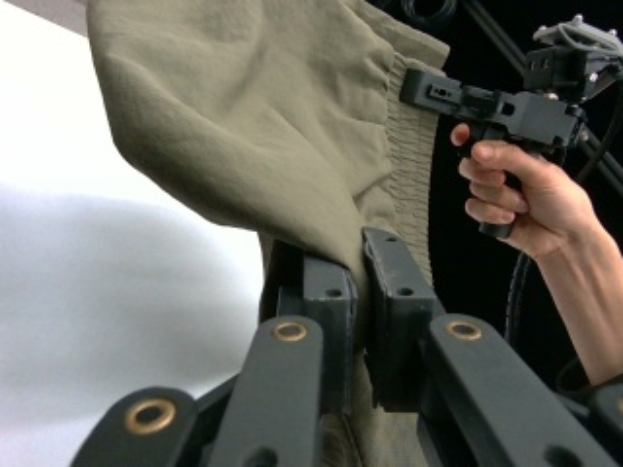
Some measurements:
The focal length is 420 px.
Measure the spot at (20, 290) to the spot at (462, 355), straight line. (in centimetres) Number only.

28.7

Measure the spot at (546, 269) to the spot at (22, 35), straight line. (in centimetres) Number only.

53.4

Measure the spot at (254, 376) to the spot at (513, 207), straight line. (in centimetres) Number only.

33.1

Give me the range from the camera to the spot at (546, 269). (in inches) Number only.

14.5

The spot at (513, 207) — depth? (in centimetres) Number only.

34.1

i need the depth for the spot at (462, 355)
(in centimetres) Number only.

6.5

